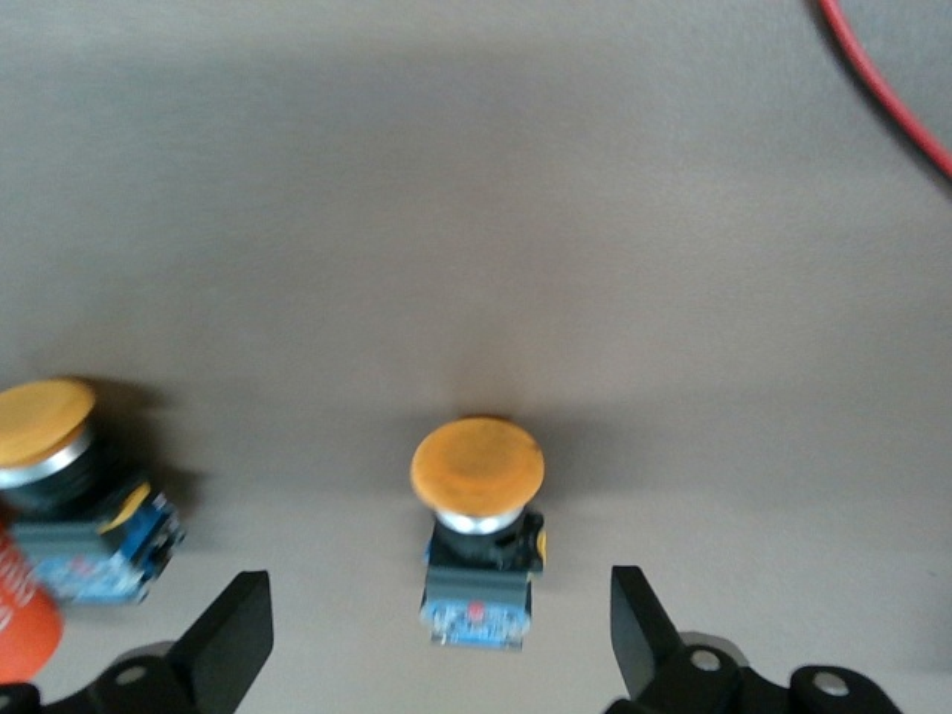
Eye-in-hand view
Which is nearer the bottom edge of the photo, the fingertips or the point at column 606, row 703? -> the point at column 606, row 703
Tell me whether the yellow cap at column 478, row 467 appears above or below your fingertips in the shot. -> above
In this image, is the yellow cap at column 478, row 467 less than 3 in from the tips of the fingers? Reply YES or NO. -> YES
